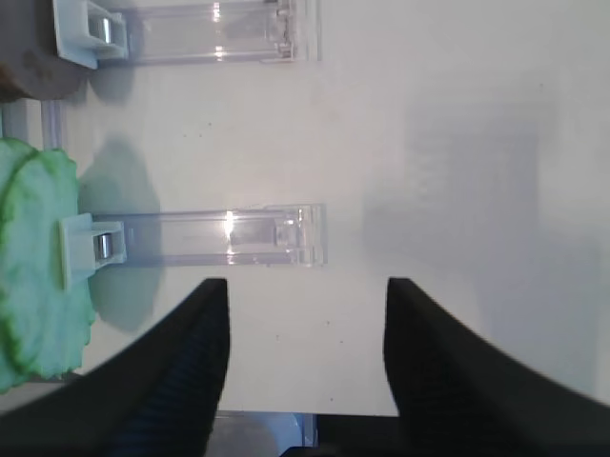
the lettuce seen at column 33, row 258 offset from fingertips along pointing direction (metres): 0.103
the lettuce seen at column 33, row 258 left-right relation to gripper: left
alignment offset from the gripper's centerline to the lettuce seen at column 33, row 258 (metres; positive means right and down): [-0.134, 0.037]
